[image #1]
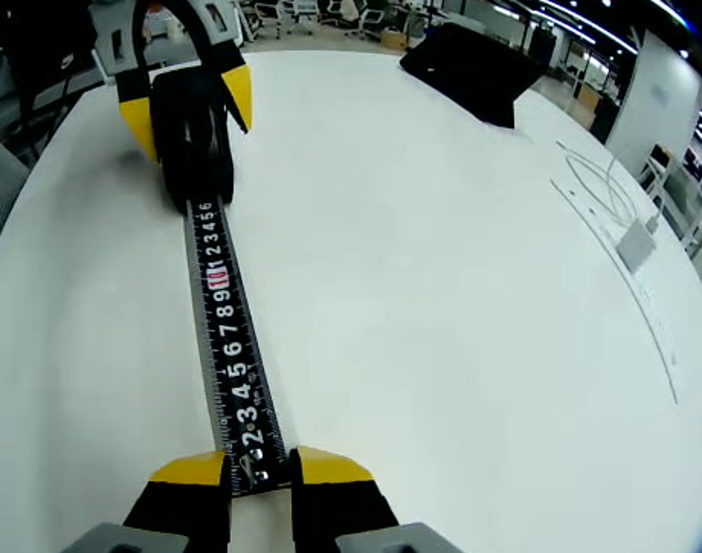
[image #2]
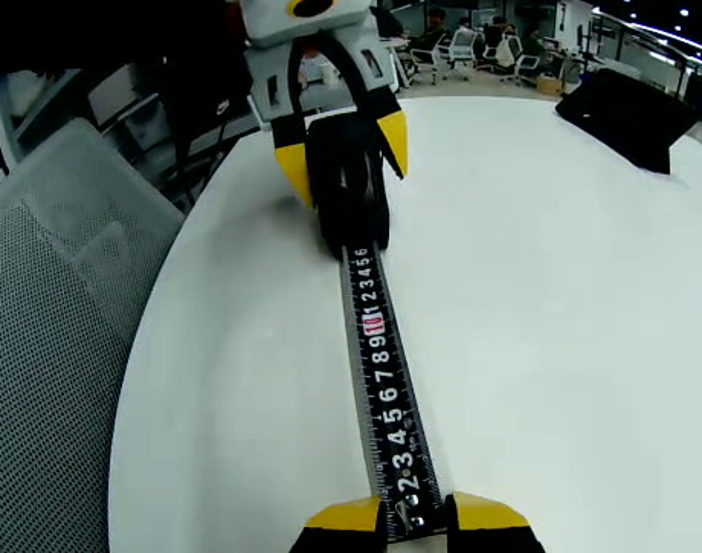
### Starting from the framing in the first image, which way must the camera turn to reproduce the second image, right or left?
left

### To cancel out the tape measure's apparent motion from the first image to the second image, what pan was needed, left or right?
right

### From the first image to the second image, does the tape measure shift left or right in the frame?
right

